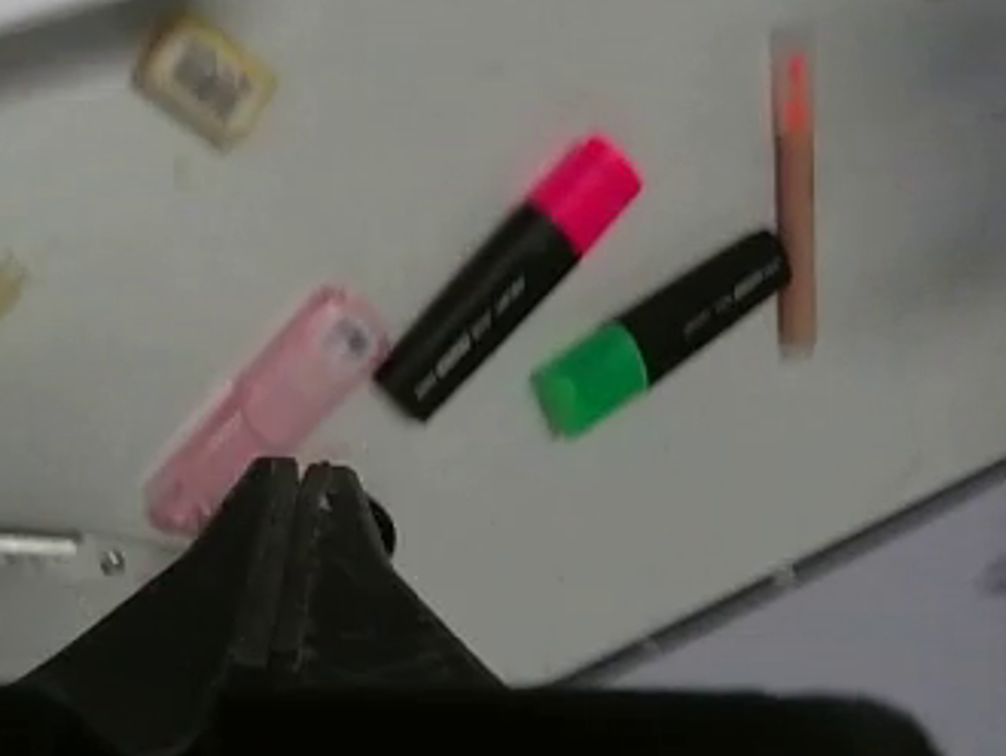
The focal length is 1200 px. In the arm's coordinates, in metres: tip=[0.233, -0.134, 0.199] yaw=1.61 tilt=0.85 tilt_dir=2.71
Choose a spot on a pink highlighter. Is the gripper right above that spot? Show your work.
Pink highlighter: pixel (330, 345)
Spot straight below the gripper: (4, 322)
Gap right in the image ≈ 0.091 m
Gap up in the image ≈ -0.011 m
Image right, in the arm's axes = (cos(yaw), sin(yaw)) = (cos(1.61), sin(1.61)) = (-0.039, 0.999)
Image up, in the arm's axes = (-sin(yaw), cos(yaw)) = (-0.999, -0.039)
Move = gap right · image right + gap up · image up = 0.091 · (-0.039, 0.999) + (-0.011) · (-0.999, -0.039) = (0.007, 0.091) m
Goal = tip + move = (0.233, -0.134) + (0.007, 0.091) = (0.240, -0.043) m
Length of the move = √(0.007² + 0.091²) = 0.091 m
Lined up (within 0.02 m)? 0.091 ≥ 0.02, so no
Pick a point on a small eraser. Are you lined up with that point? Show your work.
Small eraser: pixel (196, 71)
Spot straight below the gripper: (4, 322)
Gap right in the image ≈ 0.050 m
Gap up in the image ≈ 0.065 m
Image right, in the arm's axes = (cos(yaw), sin(yaw)) = (cos(1.61), sin(1.61)) = (-0.039, 0.999)
Image up, in the arm's axes = (-sin(yaw), cos(yaw)) = (-0.999, -0.039)
Move = gap right · image right + gap up · image up = 0.050 · (-0.039, 0.999) + 0.065 · (-0.999, -0.039) = (-0.067, 0.047) m
Goal = tip + move = (0.233, -0.134) + (-0.067, 0.047) = (0.166, -0.087) m
Length of the move = √((-0.067)² + 0.047²) = 0.082 m
Lined up (within 0.02 m)? 0.082 ≥ 0.02, so no
